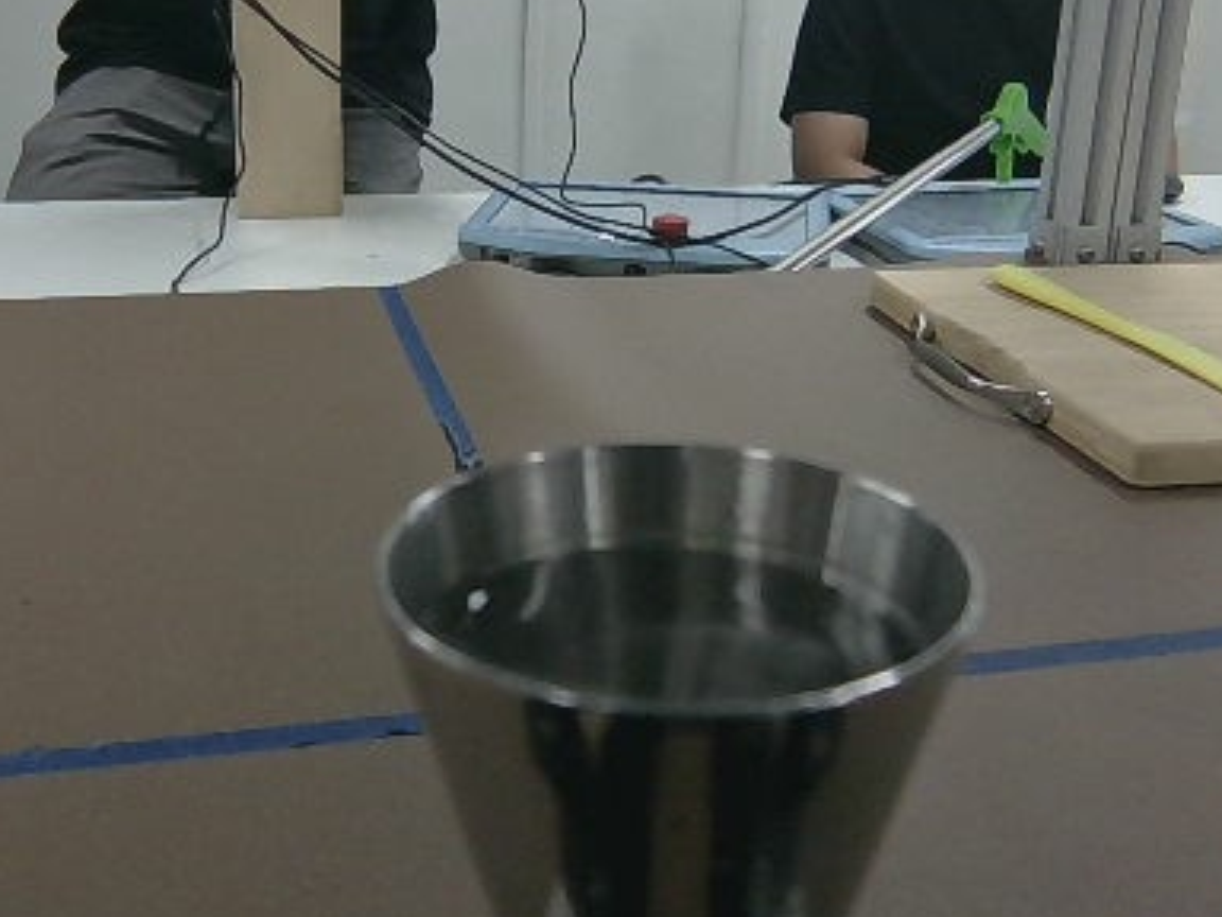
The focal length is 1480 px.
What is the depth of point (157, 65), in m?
1.602
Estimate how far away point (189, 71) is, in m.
1.602
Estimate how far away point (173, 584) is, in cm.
44.5
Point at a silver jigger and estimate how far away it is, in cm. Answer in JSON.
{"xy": [682, 654], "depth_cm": 13.0}
